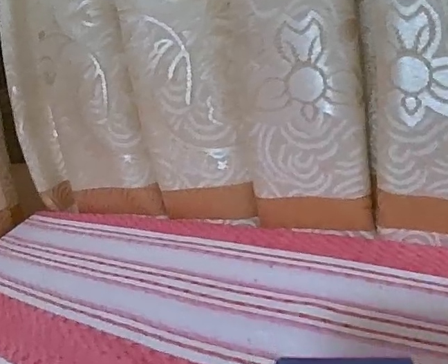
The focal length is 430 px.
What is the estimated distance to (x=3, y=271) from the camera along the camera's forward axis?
1.194ft

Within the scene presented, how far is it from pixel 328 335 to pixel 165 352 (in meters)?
0.10

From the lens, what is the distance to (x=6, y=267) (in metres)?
0.37

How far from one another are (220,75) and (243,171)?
0.270 ft

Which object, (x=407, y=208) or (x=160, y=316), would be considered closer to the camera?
(x=160, y=316)

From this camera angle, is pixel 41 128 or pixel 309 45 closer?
pixel 309 45

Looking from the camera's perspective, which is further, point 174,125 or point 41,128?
point 41,128

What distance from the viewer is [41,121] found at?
432 mm

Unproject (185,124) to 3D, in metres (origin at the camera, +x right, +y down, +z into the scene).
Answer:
(-0.033, -0.048, 0.351)

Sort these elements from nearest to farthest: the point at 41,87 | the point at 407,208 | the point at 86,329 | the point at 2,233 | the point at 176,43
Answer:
1. the point at 86,329
2. the point at 407,208
3. the point at 176,43
4. the point at 41,87
5. the point at 2,233

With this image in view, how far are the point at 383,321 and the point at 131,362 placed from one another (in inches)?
5.88

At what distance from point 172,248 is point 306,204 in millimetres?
113

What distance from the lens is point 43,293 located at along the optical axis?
314mm

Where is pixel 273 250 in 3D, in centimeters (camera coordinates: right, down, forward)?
(3.7, 5.2, 31.5)

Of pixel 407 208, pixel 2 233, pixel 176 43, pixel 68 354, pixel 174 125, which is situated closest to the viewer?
pixel 68 354

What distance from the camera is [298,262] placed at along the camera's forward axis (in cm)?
29.3

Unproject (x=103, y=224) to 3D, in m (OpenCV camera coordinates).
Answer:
(-0.121, 0.037, 0.411)

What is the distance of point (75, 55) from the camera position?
1.186 feet

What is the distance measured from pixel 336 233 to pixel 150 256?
5.94 inches

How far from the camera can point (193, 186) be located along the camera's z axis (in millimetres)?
372

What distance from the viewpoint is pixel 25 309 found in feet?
0.97

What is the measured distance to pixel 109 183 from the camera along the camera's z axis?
1.368ft

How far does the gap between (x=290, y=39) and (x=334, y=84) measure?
4.3 cm
